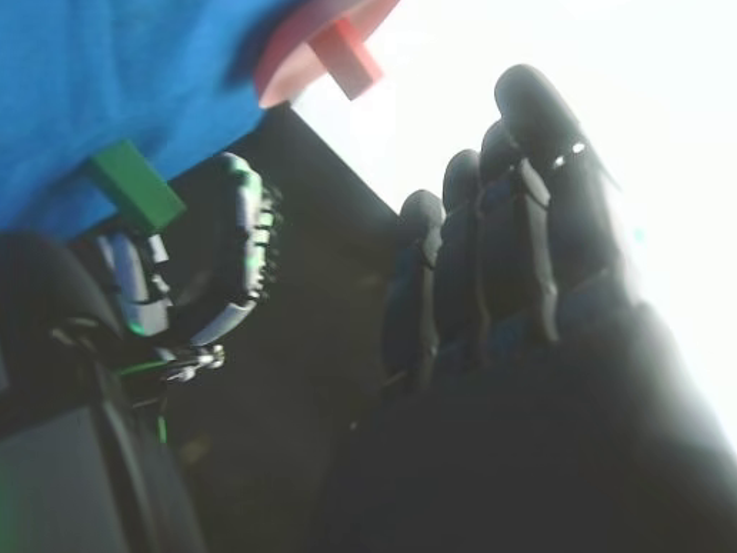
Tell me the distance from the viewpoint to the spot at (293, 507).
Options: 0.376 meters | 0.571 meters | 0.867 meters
0.571 meters

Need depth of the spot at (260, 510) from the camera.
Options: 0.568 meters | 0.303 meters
0.568 meters

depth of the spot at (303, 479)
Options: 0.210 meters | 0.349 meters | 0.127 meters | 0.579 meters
0.579 meters

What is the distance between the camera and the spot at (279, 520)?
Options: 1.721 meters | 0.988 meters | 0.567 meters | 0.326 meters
0.567 meters

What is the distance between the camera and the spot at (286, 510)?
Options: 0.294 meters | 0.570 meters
0.570 meters

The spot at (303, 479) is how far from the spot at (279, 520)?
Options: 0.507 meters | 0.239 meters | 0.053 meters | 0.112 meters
0.053 meters

